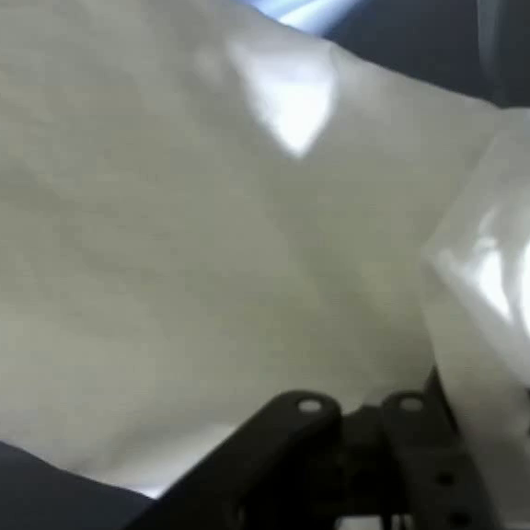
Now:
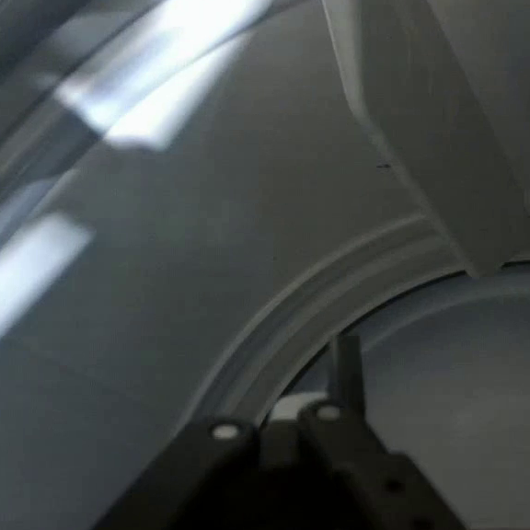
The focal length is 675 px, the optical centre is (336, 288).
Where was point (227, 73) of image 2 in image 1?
[360, 7]
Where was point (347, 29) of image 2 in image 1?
out of view
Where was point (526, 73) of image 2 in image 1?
out of view
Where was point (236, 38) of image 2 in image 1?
out of view
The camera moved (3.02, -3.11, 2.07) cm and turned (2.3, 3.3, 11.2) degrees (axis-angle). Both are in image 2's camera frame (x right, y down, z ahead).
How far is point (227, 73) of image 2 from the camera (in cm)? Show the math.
Same point in image 1: (360, 7)
Lens distortion: small
Without the rotation = (360, 7) rotated by (-2.3, -3.3, -11.2) degrees = (270, 42)
Shift in x = 270 - 227 = 43 px
Pixels from centre = 270 - 336 = -66 px
Depth = (focal length * move right - pixels from centre * move ahead) / shift = (675 * 3.02 - (-66) * 2.07) / 43 = (2038.5 - (-136.62)) / 43 = 2175.12 / 43 = 50.6 cm
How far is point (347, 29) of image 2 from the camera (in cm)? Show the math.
Same point in image 1: out of view, so can't triangulate
Depth by eye ~ 41.7 cm
